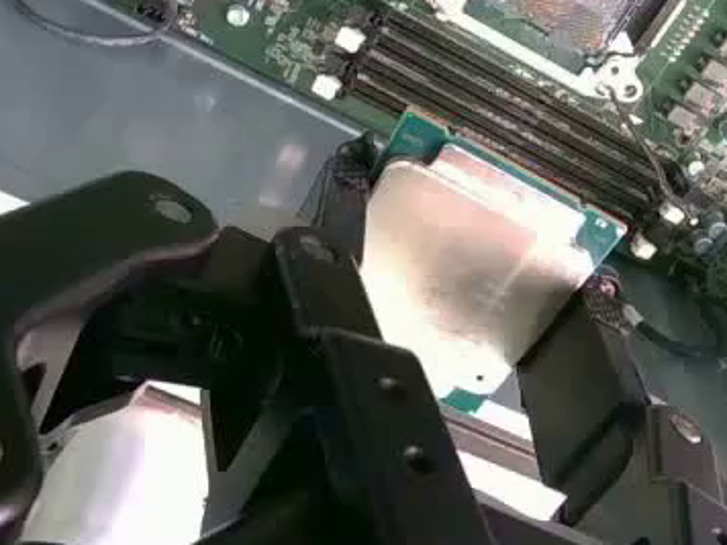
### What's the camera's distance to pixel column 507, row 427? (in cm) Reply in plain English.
Relative to the camera, pixel column 507, row 427 sits at a depth of 21.5 cm.

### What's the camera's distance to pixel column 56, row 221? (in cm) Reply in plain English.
Relative to the camera, pixel column 56, row 221 sits at a depth of 9.6 cm.

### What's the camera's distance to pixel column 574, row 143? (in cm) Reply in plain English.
Relative to the camera, pixel column 574, row 143 sits at a depth of 32.4 cm.

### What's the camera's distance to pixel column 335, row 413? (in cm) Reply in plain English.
Relative to the camera, pixel column 335, row 413 sits at a depth of 8.2 cm.

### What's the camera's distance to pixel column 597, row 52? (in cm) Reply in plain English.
Relative to the camera, pixel column 597, row 52 sits at a depth of 30.3 cm.

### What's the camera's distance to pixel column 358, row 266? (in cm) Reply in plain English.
Relative to the camera, pixel column 358, row 266 sits at a depth of 12.2 cm.

